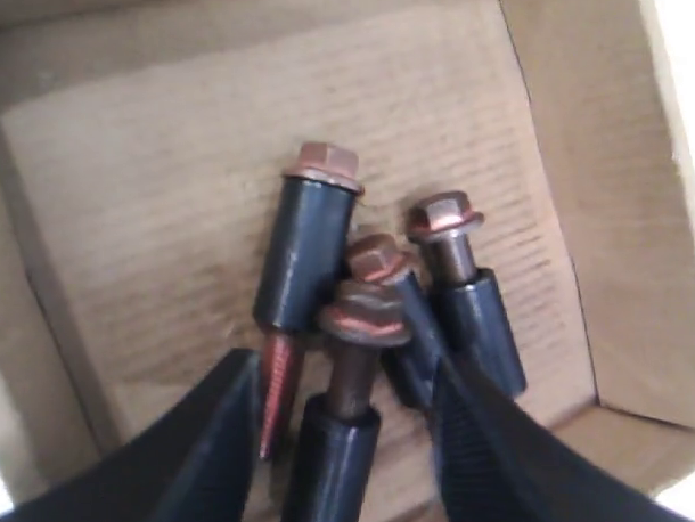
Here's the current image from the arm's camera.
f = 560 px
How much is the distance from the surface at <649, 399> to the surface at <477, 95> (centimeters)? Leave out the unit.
10.0
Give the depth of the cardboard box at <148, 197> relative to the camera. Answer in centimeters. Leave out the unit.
12.3
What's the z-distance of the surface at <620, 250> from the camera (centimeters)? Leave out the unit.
15.9
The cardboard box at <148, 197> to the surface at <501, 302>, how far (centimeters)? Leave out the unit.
8.8
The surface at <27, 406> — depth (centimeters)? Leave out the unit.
8.9
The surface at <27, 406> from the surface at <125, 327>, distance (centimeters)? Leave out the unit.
3.5
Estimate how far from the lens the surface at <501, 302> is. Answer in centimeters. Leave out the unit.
14.3
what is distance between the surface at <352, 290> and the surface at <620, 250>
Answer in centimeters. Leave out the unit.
8.4
